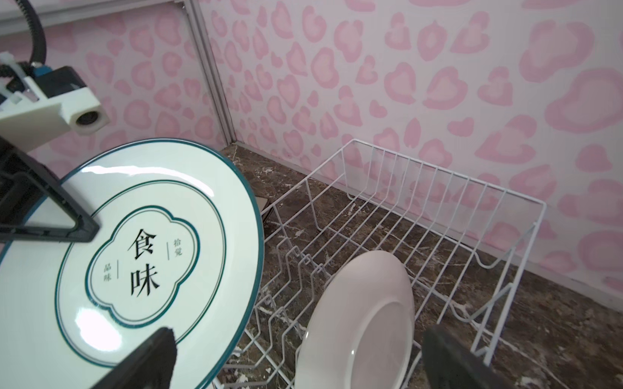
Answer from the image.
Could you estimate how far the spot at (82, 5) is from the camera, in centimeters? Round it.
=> Approx. 48 cm.
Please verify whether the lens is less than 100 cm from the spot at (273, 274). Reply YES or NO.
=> YES.
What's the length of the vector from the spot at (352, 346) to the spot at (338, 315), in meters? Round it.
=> Approx. 0.03 m.
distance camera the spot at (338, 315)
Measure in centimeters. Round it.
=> Approx. 24 cm.
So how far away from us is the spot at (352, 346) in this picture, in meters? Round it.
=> Approx. 0.24 m.
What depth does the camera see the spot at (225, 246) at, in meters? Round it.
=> Approx. 0.19 m.
